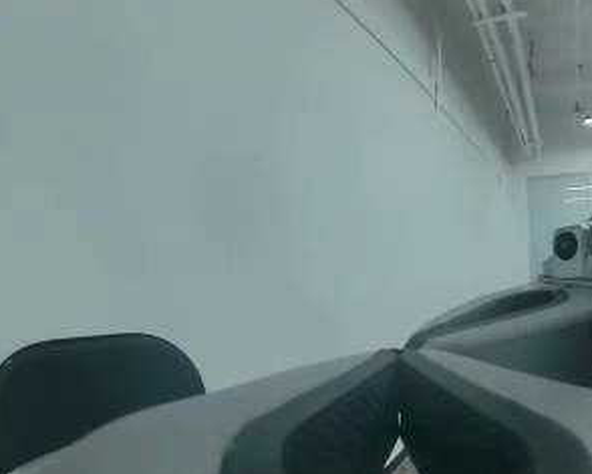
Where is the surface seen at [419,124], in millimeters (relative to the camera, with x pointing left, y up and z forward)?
(-656, 623, 1496)

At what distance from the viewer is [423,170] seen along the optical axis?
151.1 centimetres

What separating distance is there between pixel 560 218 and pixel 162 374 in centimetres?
485.7

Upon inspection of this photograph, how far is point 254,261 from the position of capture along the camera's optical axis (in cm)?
82.1

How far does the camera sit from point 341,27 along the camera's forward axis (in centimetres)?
103.7

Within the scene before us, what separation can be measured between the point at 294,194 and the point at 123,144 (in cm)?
46.8

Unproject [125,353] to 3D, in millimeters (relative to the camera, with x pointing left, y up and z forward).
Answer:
(347, -232, 601)

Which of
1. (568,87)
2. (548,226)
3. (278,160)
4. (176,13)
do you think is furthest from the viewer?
(548,226)

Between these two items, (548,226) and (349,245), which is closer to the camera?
(349,245)

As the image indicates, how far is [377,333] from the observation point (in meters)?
1.180

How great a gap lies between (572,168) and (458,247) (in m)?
3.307

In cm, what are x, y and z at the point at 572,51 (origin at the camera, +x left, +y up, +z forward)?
(-304.8, 215.6, 213.9)

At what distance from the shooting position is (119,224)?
0.610m

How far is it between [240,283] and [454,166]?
1685 millimetres

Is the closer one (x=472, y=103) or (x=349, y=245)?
(x=349, y=245)

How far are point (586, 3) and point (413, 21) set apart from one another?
83.13 inches

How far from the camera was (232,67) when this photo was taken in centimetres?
75.5

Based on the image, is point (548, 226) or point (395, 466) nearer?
point (395, 466)

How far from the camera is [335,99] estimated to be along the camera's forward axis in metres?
1.023

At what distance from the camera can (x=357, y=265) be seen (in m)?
1.106

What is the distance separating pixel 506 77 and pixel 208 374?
2.820 metres

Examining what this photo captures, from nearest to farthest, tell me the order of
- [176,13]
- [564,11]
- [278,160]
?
[176,13] < [278,160] < [564,11]

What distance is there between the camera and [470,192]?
2066 mm
